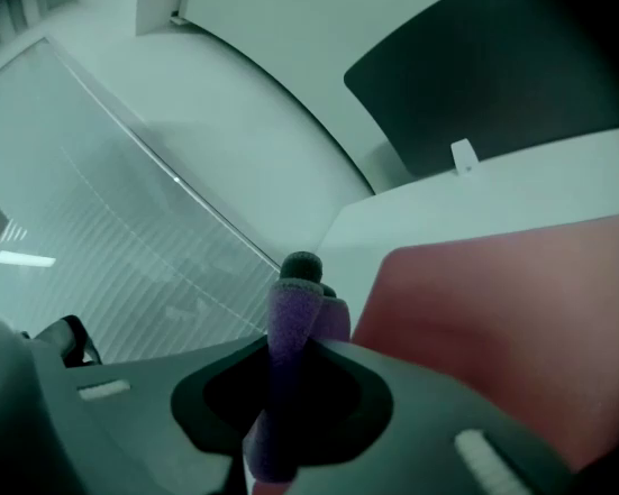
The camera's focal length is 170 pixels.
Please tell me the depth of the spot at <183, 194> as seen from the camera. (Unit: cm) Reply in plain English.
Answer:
The spot at <183, 194> is at a depth of 31.1 cm.
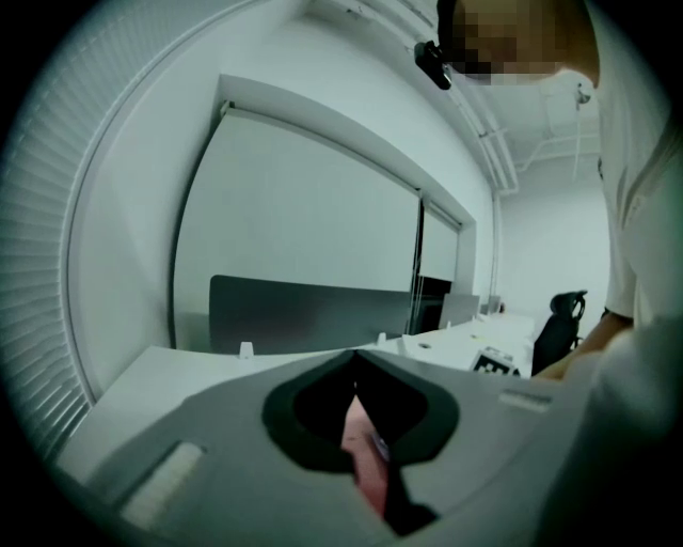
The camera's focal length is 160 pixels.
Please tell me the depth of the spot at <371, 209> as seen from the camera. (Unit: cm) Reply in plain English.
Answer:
The spot at <371, 209> is at a depth of 88.0 cm.
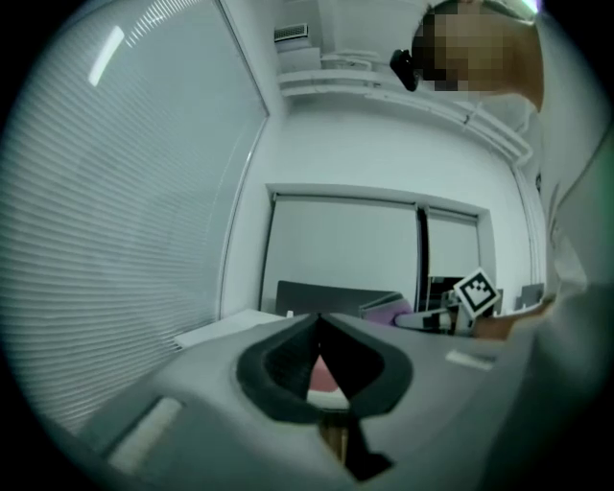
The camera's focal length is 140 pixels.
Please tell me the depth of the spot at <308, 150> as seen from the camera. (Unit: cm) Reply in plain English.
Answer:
The spot at <308, 150> is at a depth of 124.9 cm.
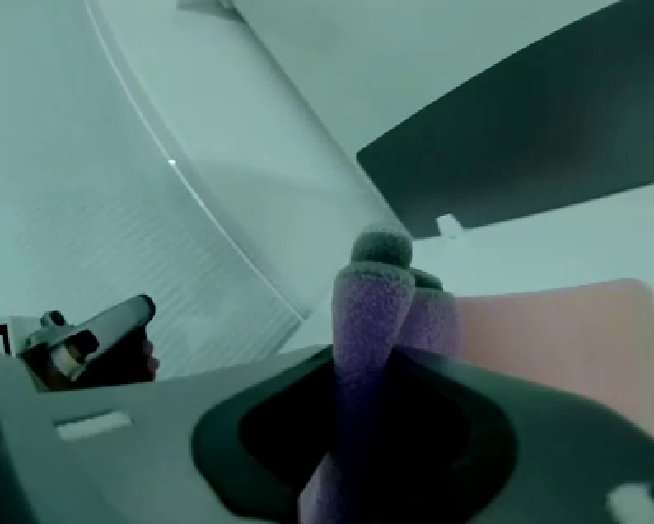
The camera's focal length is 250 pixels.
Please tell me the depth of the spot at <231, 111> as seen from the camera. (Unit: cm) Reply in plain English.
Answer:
The spot at <231, 111> is at a depth of 61.0 cm.
